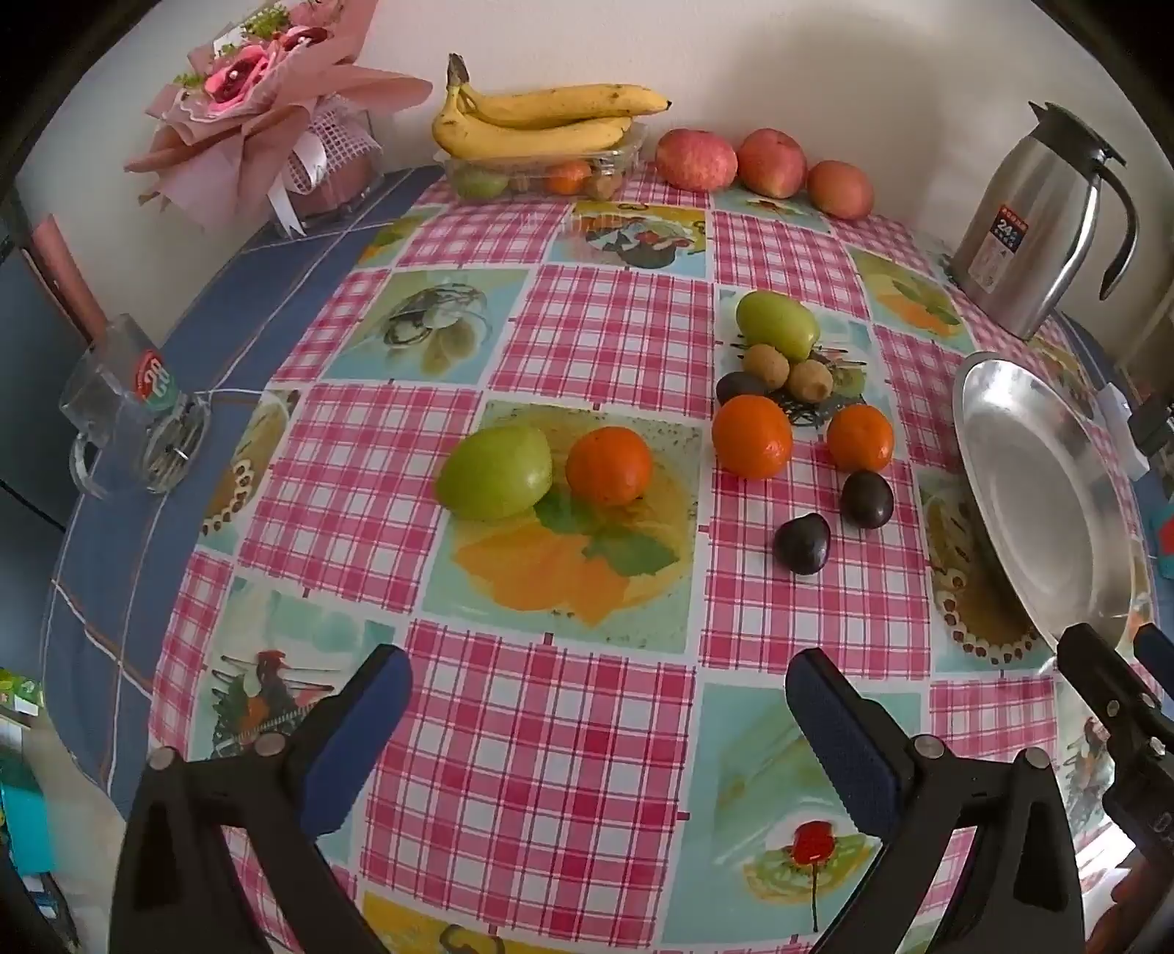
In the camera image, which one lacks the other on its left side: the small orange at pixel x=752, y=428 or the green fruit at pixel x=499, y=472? the green fruit
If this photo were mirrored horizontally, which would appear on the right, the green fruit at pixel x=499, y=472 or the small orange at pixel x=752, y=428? the green fruit
